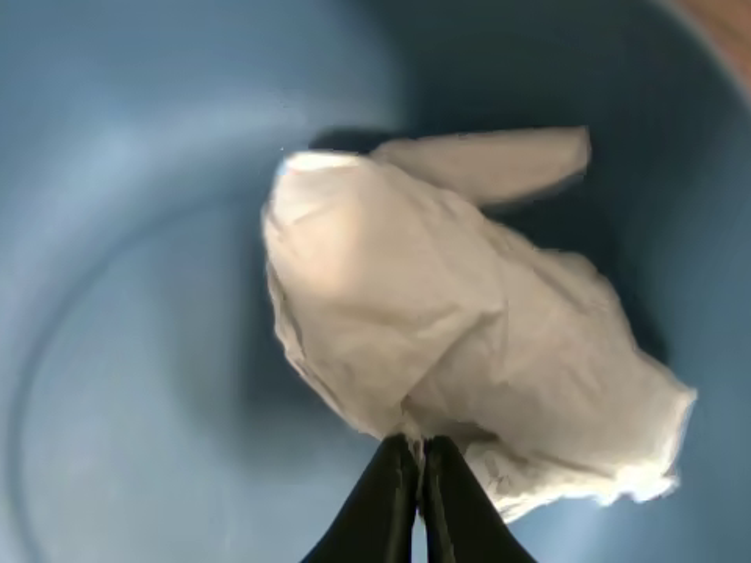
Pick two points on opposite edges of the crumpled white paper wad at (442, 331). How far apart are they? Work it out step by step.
True span ≈ 6.4 cm
Edge pixels: (283, 351), (622, 310)
Span in pixels = sqrt((622 - 283)^2 + (351 - 310)^2) = 341 px
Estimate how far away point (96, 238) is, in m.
0.105
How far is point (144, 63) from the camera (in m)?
0.087
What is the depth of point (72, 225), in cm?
10.1
